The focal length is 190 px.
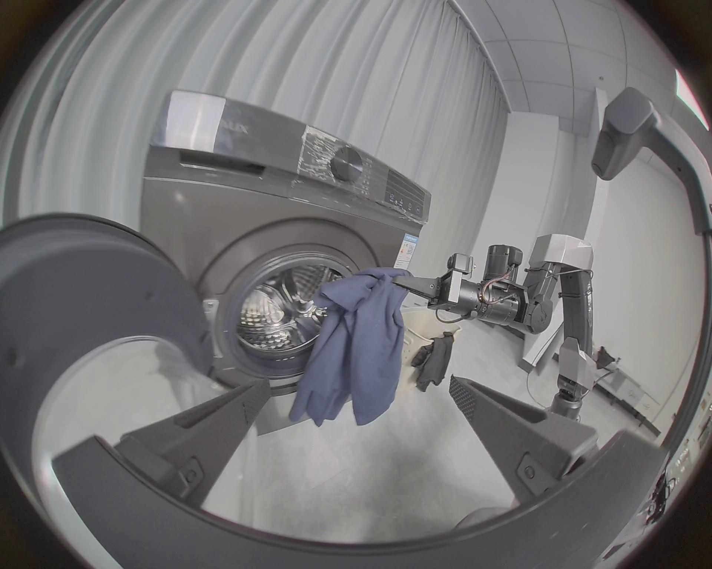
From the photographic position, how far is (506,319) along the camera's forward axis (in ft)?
0.86

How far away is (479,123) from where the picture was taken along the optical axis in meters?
1.32

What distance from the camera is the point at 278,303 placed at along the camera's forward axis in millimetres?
686

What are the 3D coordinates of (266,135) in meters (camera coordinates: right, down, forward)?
(-0.125, -0.208, 0.212)

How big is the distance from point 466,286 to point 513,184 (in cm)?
267.6

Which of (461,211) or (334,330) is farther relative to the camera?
(461,211)

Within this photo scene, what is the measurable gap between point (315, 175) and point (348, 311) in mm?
218

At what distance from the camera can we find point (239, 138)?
193mm

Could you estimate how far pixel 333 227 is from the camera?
35.9 cm

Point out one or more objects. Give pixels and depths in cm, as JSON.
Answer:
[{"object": "dark garment", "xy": [434, 359], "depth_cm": 73.1}]

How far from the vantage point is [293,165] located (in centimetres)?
25.0

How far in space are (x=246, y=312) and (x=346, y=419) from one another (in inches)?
22.15

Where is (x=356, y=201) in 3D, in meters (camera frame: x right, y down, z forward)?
(0.002, -0.156, 0.348)

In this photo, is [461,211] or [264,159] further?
[461,211]

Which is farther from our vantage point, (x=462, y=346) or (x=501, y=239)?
(x=501, y=239)

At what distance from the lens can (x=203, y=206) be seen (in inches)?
8.24

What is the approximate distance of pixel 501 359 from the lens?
1.44m

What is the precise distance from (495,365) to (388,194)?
5.590 feet
